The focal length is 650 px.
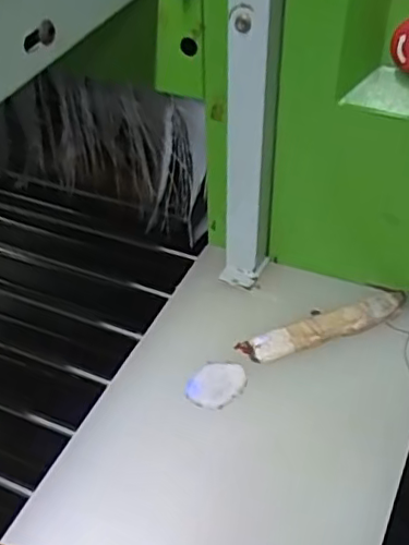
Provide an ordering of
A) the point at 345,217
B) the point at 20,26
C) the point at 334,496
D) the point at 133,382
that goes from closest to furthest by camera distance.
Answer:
the point at 20,26 → the point at 334,496 → the point at 133,382 → the point at 345,217

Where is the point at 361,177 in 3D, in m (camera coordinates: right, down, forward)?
(0.130, -0.077, 0.552)

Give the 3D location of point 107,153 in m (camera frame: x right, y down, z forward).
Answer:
(-0.097, -0.118, 0.663)

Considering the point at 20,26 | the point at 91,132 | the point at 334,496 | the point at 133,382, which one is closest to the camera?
the point at 20,26

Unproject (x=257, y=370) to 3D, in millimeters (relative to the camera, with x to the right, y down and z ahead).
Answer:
(44, 81, 528)

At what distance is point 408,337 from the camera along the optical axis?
555mm

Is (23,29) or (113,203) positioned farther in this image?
(113,203)

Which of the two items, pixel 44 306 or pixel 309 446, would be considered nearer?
pixel 309 446

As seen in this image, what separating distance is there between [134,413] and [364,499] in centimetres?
18.5

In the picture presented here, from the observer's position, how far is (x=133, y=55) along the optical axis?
1.861 feet

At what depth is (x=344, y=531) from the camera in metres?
0.450

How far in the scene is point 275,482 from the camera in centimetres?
46.9

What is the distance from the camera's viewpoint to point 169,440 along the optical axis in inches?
19.25

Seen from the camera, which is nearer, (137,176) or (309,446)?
(309,446)

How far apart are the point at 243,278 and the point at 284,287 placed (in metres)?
0.039

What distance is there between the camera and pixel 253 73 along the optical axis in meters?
0.494

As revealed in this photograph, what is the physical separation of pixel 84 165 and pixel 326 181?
258 mm

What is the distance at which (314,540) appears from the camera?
451mm

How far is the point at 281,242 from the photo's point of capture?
61.7cm

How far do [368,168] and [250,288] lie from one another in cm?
15.0

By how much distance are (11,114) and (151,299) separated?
0.769ft

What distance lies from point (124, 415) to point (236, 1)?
0.309m

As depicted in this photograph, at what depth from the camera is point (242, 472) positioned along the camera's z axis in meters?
0.474
